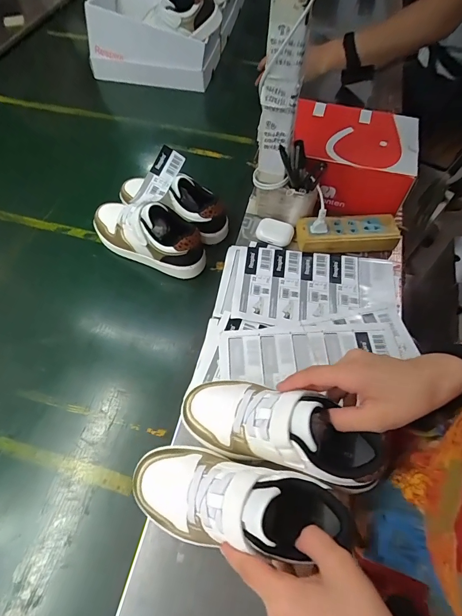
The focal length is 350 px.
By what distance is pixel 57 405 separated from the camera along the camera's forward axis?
46.9cm

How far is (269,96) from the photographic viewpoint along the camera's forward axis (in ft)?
1.46

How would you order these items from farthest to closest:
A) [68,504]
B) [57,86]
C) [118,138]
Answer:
[57,86] > [118,138] > [68,504]

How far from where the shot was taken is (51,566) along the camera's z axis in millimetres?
379

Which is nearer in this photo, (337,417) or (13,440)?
(337,417)

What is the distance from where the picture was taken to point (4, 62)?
3.471ft

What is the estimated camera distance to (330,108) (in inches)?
24.80

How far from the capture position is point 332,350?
18.44 inches

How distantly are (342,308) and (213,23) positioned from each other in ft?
2.38

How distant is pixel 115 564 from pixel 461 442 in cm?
36.9

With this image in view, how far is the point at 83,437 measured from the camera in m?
0.45

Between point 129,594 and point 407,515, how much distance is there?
0.27m

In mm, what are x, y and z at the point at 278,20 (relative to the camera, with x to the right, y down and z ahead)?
(51, -309, 379)

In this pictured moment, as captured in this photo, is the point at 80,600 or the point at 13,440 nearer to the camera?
the point at 80,600

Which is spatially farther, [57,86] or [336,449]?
[57,86]

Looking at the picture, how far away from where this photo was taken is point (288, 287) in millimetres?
533

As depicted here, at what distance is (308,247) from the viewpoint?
0.56m

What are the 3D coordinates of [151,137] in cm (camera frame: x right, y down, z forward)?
(-19.1, -41.0, 85.0)

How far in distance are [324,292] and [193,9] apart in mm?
690

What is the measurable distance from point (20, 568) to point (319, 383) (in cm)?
37.7

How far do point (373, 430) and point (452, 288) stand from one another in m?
0.96

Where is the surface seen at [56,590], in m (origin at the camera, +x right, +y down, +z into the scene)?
(-0.182, 0.295, 0.370)

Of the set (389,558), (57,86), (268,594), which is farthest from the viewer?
(57,86)
